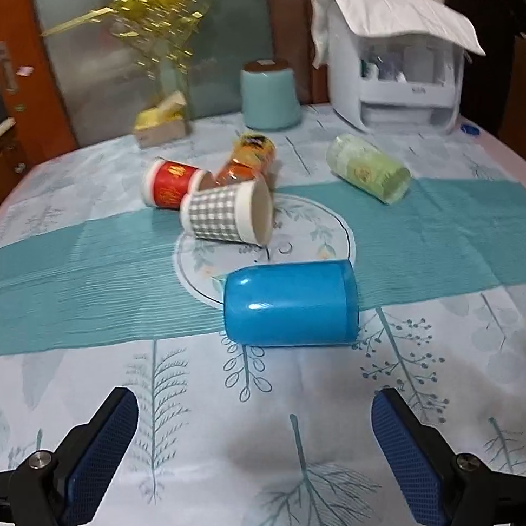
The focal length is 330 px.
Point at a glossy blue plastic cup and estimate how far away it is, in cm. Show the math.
Position in the image: (272, 304)
Opposite edges: (224, 309), (357, 301)
Span in pixels = √((357 - 224)² + (309 - 301)²) = 133 px
Actual span ≈ 9.9 cm
Distance = focal length · actual span / span in pixels = 330 · 9.9 / 133 = 24.6 cm
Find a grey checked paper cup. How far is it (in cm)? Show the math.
Position in the image: (227, 214)
Opposite edges: (223, 241), (230, 185)
Span in pixels = √((230 - 223)² + (241 - 185)²) = 56 px
Actual span ≈ 5.9 cm
Distance = focal length · actual span / span in pixels = 330 · 5.9 / 56 = 34.8 cm
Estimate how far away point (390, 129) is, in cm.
54.5
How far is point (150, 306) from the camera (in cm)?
32.4
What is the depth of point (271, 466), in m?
0.216
